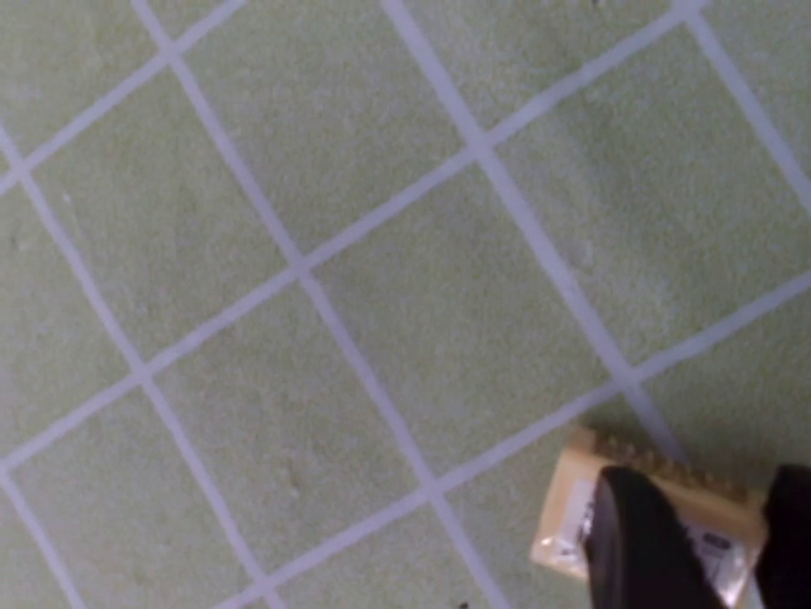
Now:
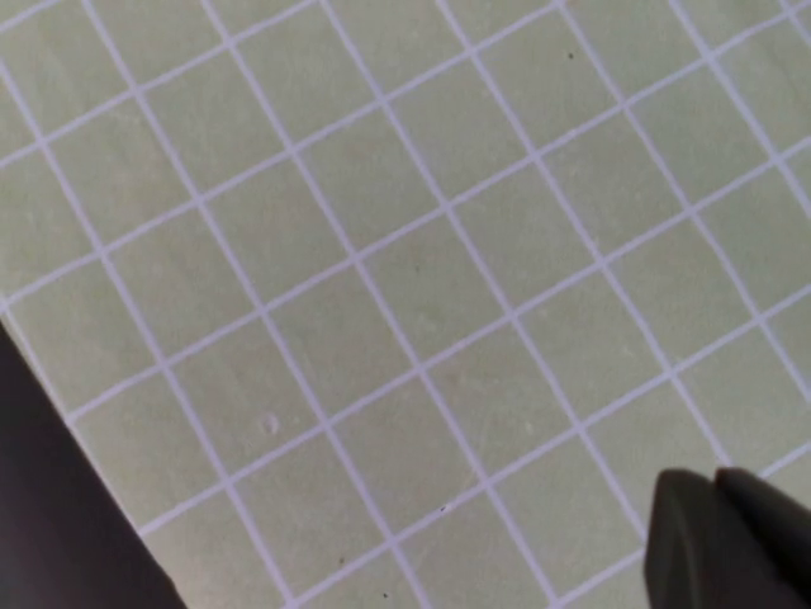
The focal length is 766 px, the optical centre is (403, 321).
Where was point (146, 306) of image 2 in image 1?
out of view
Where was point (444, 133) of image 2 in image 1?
out of view
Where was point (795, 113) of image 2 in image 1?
out of view
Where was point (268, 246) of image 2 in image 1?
out of view
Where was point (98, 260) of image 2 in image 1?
out of view
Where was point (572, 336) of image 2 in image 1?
out of view
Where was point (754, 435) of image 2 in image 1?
out of view
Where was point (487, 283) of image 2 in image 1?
out of view
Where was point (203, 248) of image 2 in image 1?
out of view
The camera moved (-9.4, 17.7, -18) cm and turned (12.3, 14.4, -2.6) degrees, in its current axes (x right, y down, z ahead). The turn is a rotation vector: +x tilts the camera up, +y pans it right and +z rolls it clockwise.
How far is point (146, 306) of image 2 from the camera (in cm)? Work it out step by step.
Match in image 1: out of view, so can't triangulate
Depth by eye ≈ 29.0 cm
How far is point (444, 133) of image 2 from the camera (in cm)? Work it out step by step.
Match in image 1: out of view, so can't triangulate
Depth by eye ≈ 30.4 cm
